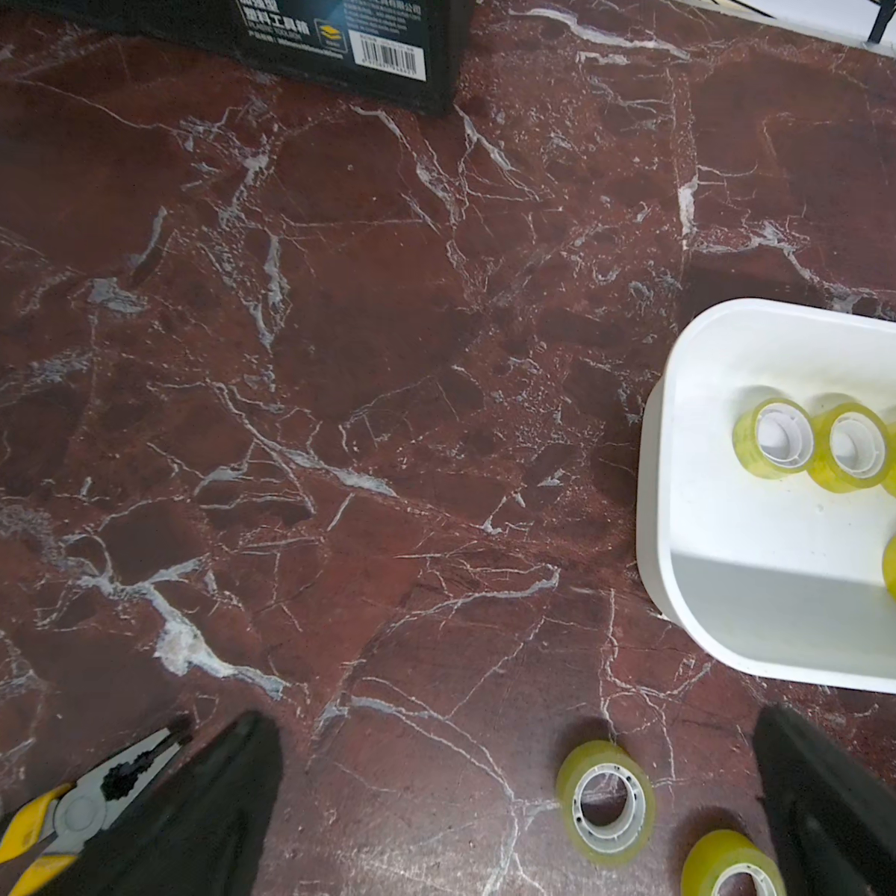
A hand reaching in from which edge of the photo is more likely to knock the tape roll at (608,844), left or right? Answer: Right.
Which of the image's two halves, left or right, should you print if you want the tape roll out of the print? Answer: Left.
